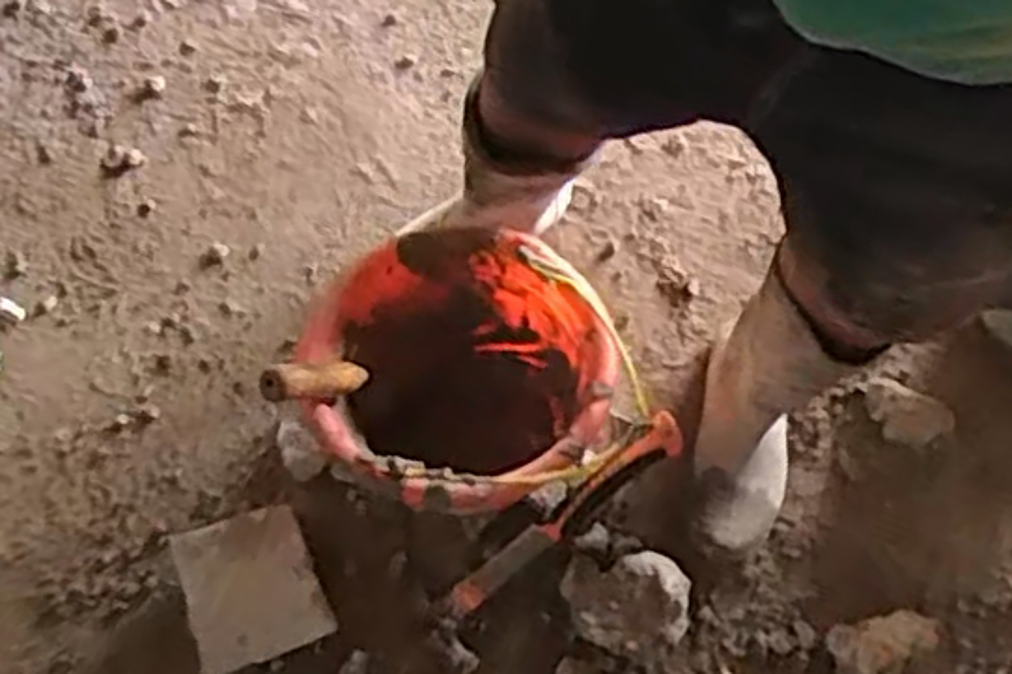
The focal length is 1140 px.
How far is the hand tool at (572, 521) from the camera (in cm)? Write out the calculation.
Edges: (444, 608), (677, 424)
Real size parallel to the image plane ≈ 30.8 cm
Size in pixels = √((677 − 444)² + (608 − 424)²) = 297 px
Depth = focal length × real size / size in pixels = 1140 × 30.8 / 297 = 118.2 cm
